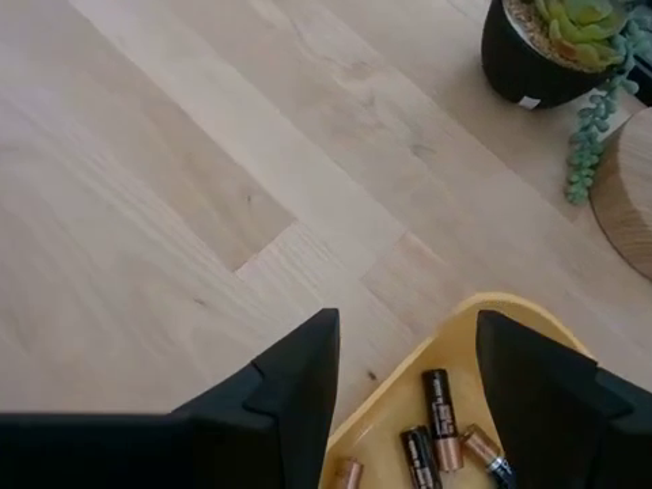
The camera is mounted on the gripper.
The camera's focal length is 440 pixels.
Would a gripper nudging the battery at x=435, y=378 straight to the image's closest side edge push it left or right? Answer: right
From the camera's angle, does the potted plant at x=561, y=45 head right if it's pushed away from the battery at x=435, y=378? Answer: yes
